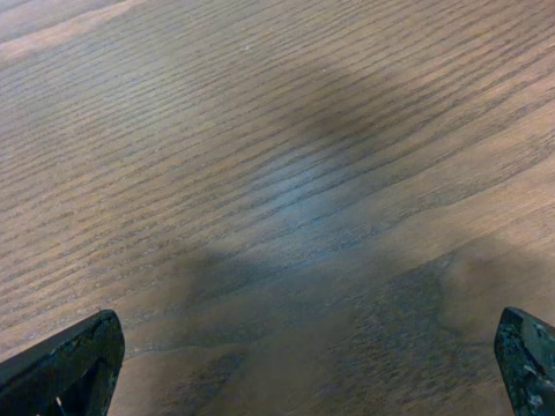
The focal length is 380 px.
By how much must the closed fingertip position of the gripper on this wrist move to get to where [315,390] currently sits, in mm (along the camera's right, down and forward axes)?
(5, 22, 21)

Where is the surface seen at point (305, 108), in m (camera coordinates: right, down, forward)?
(0.012, -0.042, 0.158)

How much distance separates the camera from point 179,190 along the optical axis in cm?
15.4

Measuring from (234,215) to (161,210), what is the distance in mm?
30

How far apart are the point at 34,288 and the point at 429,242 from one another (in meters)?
0.148

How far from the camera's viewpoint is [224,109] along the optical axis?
0.545ft

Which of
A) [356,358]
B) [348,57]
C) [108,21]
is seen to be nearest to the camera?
[356,358]

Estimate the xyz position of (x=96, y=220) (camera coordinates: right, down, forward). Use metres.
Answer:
(-0.073, 0.005, 0.156)

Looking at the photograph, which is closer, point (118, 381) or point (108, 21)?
point (118, 381)

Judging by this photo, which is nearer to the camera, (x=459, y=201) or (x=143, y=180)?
(x=459, y=201)

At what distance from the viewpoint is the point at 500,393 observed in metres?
0.105

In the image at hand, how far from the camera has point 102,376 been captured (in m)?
0.091

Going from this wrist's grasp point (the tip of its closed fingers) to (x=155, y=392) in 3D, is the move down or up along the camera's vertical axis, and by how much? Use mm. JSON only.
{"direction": "down", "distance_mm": 26}

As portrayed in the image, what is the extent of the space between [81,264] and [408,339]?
123 mm

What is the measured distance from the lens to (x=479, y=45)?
0.155 m

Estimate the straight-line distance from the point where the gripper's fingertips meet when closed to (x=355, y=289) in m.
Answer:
0.037

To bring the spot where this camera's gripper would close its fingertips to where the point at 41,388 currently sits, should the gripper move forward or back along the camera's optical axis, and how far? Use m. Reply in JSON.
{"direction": "back", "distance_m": 0.024}

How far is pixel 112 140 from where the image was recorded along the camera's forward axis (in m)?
0.171

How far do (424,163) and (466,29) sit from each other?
0.236 ft

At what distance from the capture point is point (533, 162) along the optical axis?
0.130 metres

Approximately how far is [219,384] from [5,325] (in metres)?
0.086

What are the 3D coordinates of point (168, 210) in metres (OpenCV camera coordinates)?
(-0.043, 0.001, 0.151)

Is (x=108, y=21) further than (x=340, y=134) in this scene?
Yes

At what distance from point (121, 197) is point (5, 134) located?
0.077 meters

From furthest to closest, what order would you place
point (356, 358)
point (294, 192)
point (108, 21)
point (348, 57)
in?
point (108, 21)
point (348, 57)
point (294, 192)
point (356, 358)

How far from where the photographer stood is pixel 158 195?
0.155m

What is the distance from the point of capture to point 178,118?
169 millimetres
